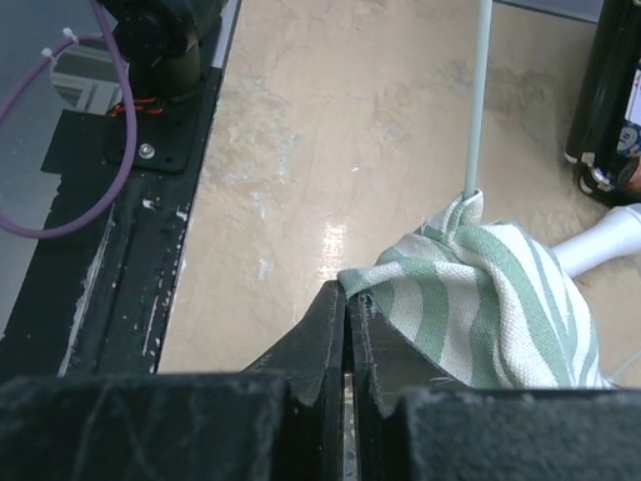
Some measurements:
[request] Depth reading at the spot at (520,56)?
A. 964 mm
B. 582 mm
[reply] B.
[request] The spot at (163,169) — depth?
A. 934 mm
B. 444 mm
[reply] B.
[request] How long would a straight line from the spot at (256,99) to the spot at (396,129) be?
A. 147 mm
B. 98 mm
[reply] A.
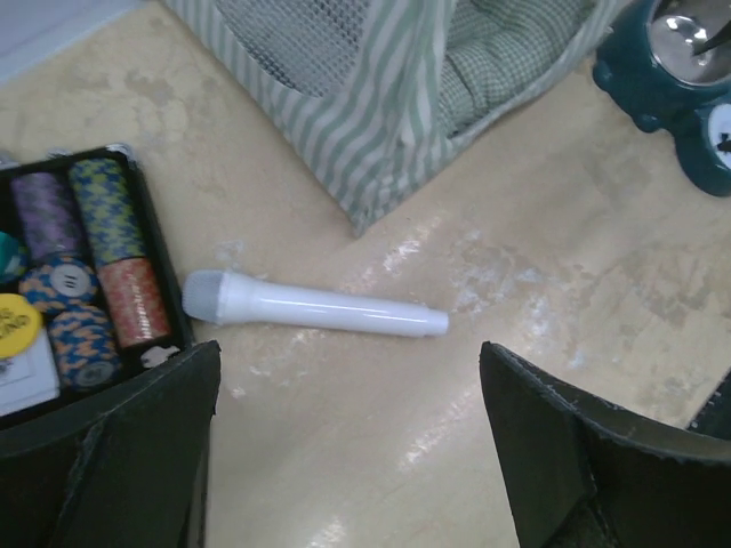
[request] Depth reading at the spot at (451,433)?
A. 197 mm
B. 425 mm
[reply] B.
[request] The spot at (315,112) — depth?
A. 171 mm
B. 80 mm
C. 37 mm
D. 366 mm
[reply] D.
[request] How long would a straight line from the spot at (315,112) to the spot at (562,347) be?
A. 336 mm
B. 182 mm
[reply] A.
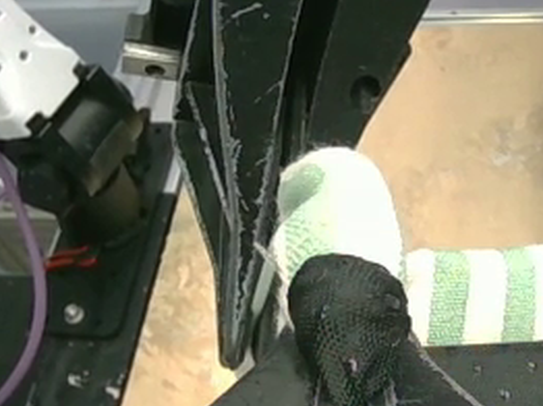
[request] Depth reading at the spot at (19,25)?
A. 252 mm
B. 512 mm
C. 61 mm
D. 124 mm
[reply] B.
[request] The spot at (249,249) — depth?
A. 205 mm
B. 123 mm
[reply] A.
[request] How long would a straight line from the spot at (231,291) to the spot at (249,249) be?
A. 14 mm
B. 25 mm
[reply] A.
